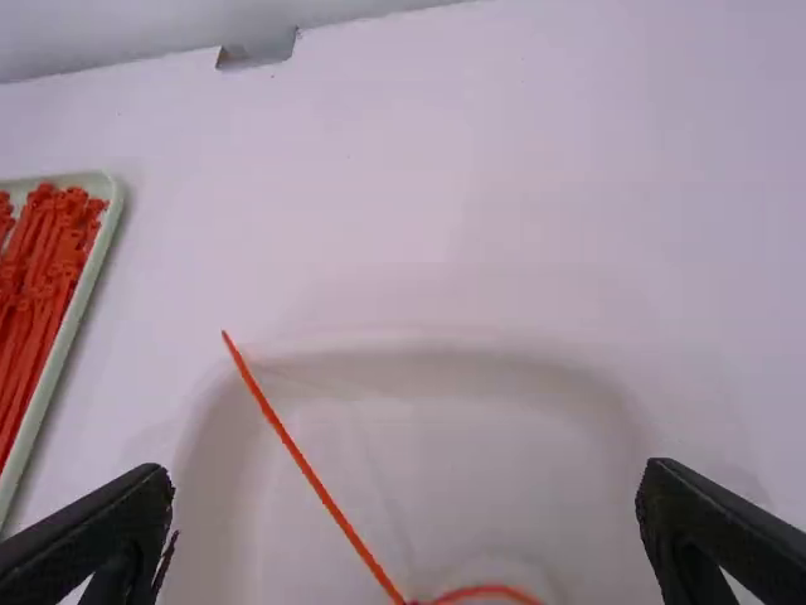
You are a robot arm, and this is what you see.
Query: If I wanted my jaws lined up with the tray located at <98, 183>, how far would I slide sideways?
Result: Taken left-right from the claw, the tray located at <98, 183> is located 21.4 cm left.
Query: The tray located at <98, 183> — how far ahead of the fingertips along the approach axis?
Result: In the gripper's forward direction, the gap from the tips to the tray located at <98, 183> measures 27.1 cm.
